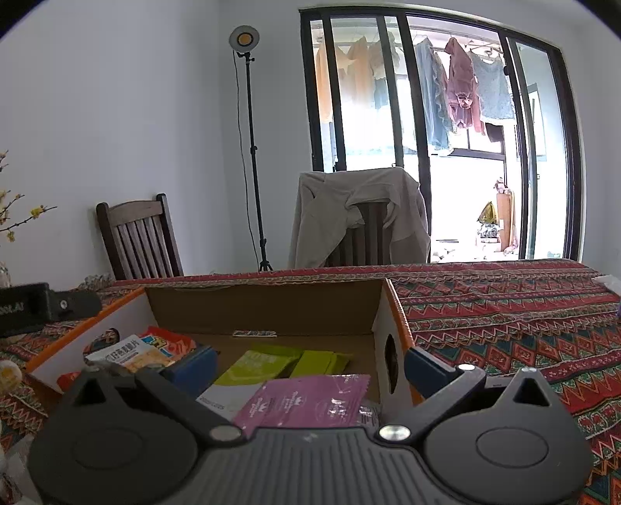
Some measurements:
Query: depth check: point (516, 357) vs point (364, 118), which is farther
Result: Point (364, 118).
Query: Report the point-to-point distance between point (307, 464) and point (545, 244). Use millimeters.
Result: 2777 mm.
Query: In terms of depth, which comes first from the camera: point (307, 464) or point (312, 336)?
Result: Point (307, 464).
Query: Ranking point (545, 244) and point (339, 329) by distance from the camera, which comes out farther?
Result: Point (545, 244).
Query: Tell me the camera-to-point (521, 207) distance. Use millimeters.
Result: 1779 mm.
